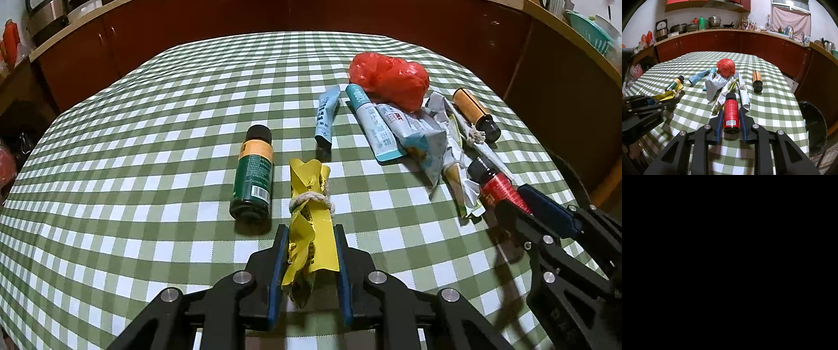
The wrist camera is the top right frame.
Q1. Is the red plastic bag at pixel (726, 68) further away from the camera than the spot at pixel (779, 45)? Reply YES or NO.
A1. NO.

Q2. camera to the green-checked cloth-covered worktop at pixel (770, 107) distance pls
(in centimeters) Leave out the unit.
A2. 15.3

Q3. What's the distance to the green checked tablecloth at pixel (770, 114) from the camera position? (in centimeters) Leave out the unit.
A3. 14.0

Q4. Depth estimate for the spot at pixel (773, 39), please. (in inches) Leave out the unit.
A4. 48.9

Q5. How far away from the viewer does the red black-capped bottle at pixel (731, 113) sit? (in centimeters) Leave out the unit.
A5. 11.7

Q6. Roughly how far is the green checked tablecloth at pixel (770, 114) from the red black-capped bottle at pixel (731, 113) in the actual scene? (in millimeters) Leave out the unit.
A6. 80

